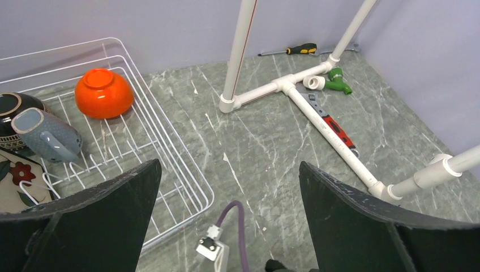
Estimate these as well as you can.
Is the blue mug's width under 10 cm? Answer: yes
Let me check the distance from the orange bowl at column 104, row 93 to the brown floral plate at column 20, row 169. A rough figure will do. Answer: Straight line: 18 cm.
